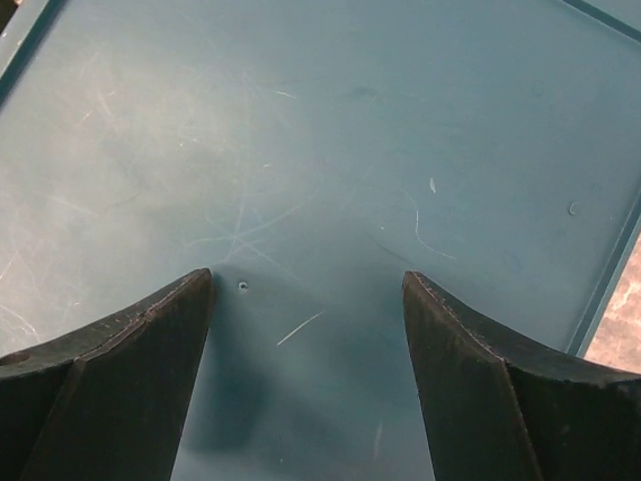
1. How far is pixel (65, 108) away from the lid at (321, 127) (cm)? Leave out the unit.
9.0
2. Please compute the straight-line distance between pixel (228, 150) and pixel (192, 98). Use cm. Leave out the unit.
2.3
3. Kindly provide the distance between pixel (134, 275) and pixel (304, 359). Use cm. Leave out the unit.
6.5
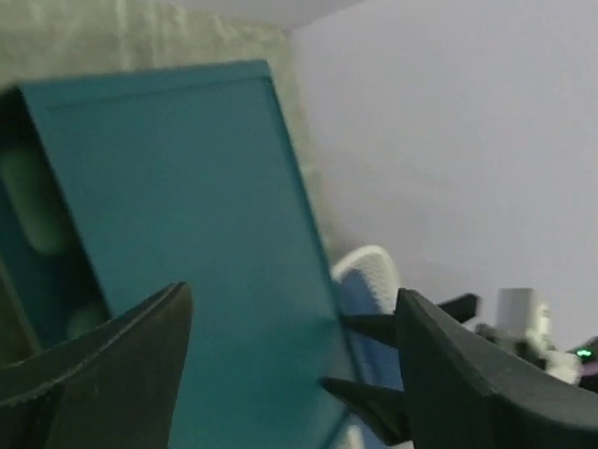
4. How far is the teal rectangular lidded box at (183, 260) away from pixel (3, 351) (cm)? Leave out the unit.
16.2
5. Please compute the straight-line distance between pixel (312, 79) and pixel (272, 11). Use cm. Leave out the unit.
14.0
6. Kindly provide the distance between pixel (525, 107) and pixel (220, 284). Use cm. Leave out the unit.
53.9
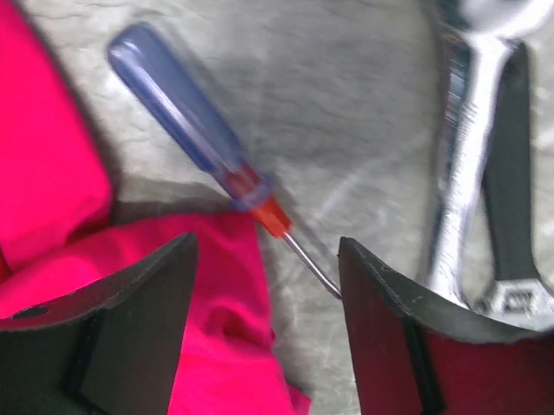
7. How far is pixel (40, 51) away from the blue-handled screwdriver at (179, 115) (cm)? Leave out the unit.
5.5
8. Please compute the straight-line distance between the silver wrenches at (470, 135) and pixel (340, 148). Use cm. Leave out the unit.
5.4
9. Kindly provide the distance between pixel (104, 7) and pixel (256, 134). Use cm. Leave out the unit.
7.3
